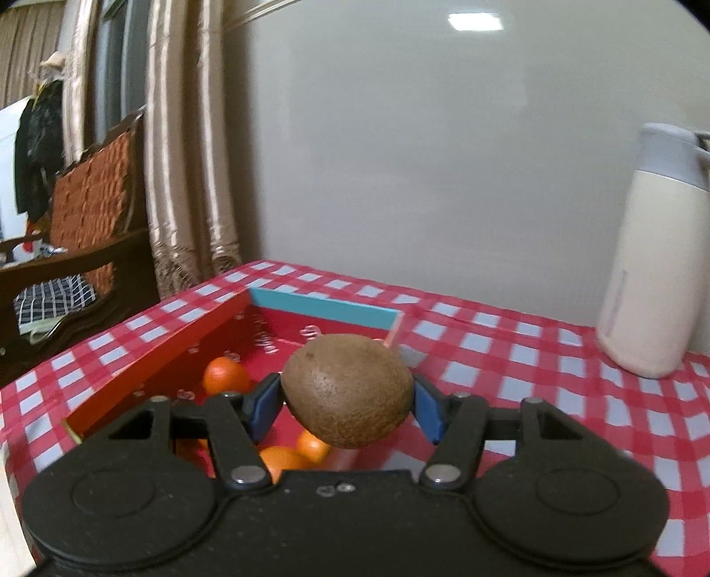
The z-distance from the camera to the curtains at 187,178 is 22 in.
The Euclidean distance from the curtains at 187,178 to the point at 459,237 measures 20 in.
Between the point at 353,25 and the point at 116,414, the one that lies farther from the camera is the point at 353,25.
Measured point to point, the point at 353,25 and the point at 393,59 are 4 in apart.
